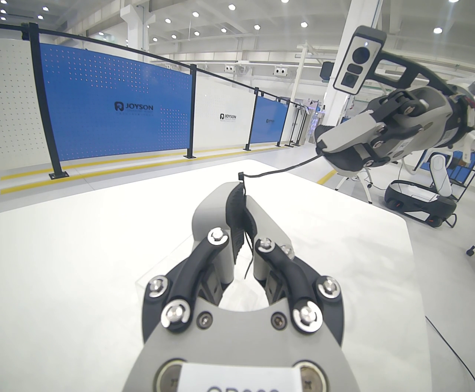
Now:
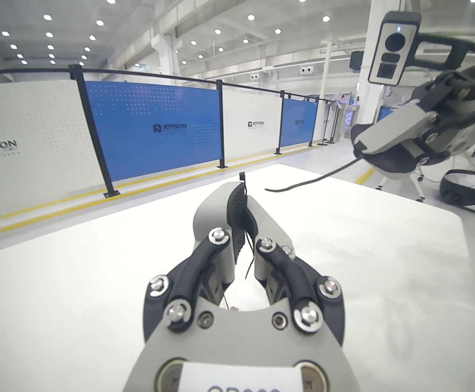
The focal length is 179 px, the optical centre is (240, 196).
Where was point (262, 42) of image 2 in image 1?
[241, 35]
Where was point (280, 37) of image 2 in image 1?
[259, 33]
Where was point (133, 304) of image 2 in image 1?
[96, 298]
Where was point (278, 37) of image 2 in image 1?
[257, 33]
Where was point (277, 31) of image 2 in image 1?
[256, 27]
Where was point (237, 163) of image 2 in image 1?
[206, 155]
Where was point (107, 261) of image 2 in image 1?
[61, 250]
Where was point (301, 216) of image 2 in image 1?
[272, 211]
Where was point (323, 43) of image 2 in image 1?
[299, 48]
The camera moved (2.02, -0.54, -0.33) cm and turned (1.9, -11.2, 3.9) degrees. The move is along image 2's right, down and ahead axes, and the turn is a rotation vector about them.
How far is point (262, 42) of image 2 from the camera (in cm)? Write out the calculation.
Same point in image 1: (241, 35)
Lens distortion: too large to triangulate
Estimated depth ≈ 487.2 cm
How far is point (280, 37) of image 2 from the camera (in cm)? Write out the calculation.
Same point in image 1: (259, 33)
Lens distortion: too large to triangulate
Estimated depth ≈ 466.9 cm
